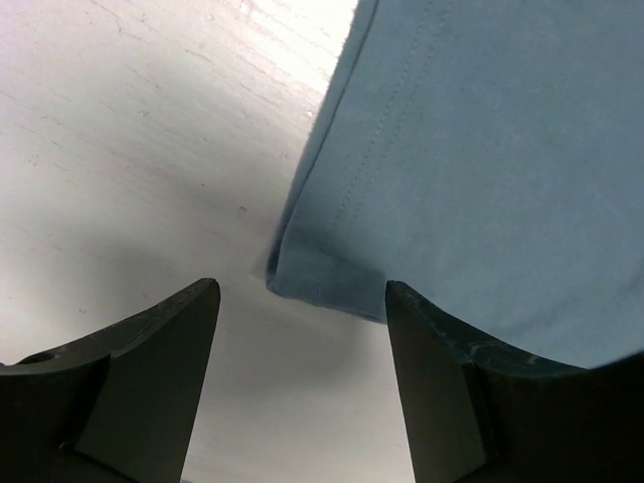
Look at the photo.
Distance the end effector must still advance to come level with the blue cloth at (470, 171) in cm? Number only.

3.5

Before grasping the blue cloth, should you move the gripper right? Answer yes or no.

Yes.

